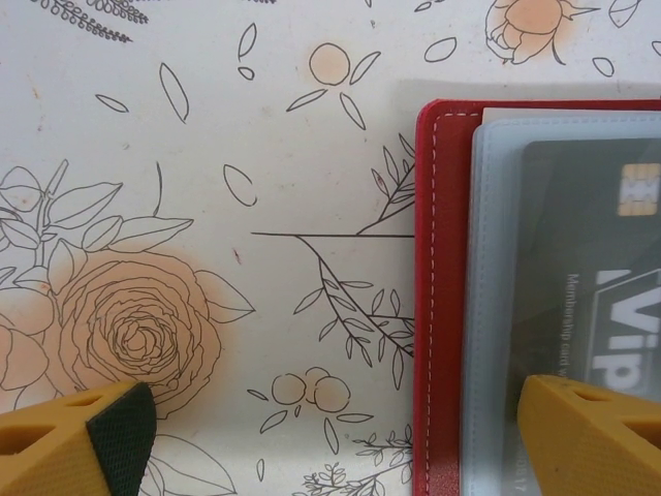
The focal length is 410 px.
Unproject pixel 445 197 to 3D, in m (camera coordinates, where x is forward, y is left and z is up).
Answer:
(0.088, -0.026, 0.011)

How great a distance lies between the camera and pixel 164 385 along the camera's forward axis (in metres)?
0.096

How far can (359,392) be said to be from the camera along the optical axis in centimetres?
10.0

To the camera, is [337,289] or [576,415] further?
[337,289]

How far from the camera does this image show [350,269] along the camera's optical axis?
97 millimetres

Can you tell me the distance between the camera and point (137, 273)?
9.3cm

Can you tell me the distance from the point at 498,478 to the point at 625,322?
4.8 cm

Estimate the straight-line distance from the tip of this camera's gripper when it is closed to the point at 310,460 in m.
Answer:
0.020

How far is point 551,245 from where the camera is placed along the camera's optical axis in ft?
0.284

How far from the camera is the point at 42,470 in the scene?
61 millimetres

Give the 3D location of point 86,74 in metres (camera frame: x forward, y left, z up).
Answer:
(0.088, 0.052, 0.038)

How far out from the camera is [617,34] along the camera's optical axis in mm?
95

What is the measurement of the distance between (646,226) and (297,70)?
0.275ft

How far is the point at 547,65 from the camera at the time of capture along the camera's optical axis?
3.74 inches

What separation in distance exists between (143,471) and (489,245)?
9.1cm

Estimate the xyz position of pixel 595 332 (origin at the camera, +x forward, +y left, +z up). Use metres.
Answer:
(0.091, -0.061, -0.019)

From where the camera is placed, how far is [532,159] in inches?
3.25

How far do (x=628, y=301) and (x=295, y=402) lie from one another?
0.080 metres

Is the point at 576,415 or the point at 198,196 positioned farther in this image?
the point at 198,196

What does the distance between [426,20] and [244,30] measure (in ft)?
0.135

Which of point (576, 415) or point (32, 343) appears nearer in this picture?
point (576, 415)

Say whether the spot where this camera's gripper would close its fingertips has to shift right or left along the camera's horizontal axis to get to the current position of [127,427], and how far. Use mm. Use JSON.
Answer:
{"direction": "left", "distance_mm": 43}

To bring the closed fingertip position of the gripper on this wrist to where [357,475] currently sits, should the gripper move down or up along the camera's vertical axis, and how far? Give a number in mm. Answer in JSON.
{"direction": "down", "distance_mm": 23}

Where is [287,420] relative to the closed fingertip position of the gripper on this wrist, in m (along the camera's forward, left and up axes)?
(0.006, 0.011, -0.007)

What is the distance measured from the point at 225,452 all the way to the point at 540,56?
4.77 inches
